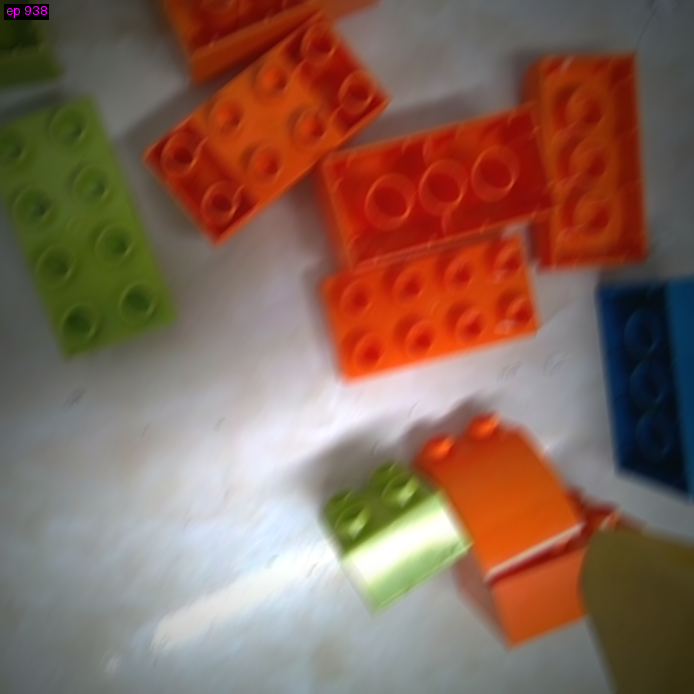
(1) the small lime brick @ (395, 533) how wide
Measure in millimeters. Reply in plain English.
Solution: 31 mm
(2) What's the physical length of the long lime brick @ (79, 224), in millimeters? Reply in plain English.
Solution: Somewhere around 63 mm.
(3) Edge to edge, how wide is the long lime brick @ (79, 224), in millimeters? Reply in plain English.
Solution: Close to 31 mm.
